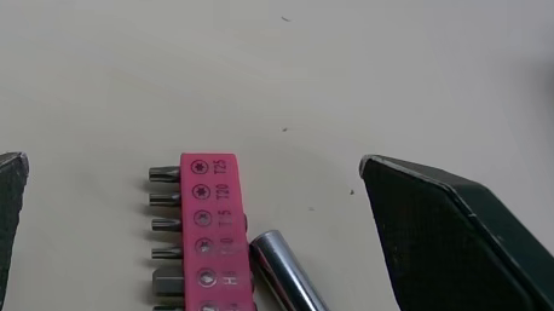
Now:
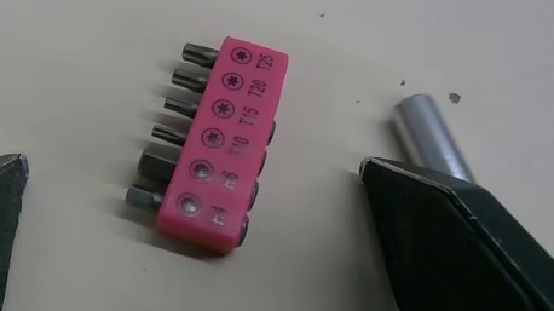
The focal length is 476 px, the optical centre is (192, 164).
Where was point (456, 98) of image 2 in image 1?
hidden
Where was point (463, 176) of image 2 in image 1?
hidden
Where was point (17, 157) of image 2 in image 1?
on the gripper
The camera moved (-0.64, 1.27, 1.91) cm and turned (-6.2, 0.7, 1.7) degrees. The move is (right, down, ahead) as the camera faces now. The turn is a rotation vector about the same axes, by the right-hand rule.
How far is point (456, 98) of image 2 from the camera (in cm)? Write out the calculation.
Match in image 1: hidden, so can't triangulate
Depth ≈ 11.0 cm
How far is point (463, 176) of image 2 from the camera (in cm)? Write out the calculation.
Match in image 1: hidden, so can't triangulate
Depth ≈ 9.6 cm
